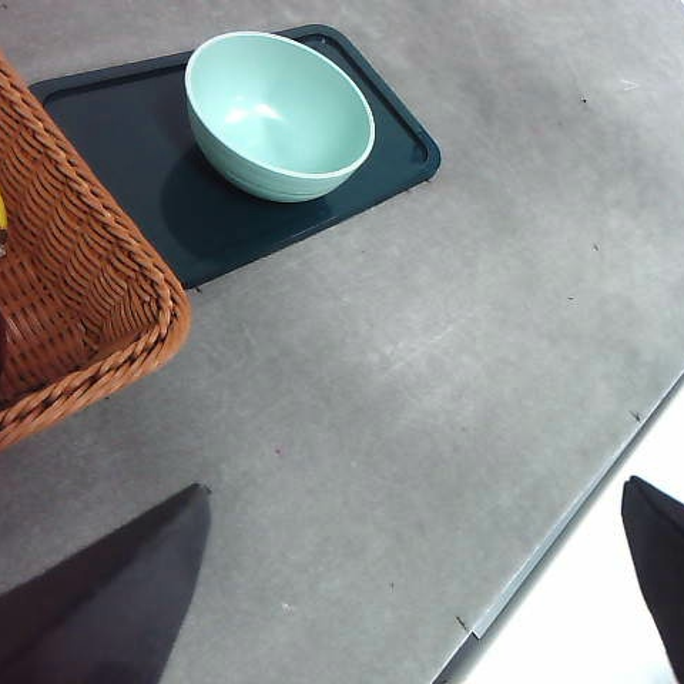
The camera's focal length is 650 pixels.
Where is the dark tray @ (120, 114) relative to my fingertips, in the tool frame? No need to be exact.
20 centimeters to the left, 6 centimeters up and 35 centimeters forward.
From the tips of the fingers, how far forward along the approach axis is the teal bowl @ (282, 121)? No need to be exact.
40 centimeters.
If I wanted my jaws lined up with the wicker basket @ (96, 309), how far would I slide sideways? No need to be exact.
17 centimeters to the left.
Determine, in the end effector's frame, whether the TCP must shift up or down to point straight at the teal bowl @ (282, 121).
Up.
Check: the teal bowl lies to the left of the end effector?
Yes.
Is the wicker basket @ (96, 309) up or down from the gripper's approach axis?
Down.
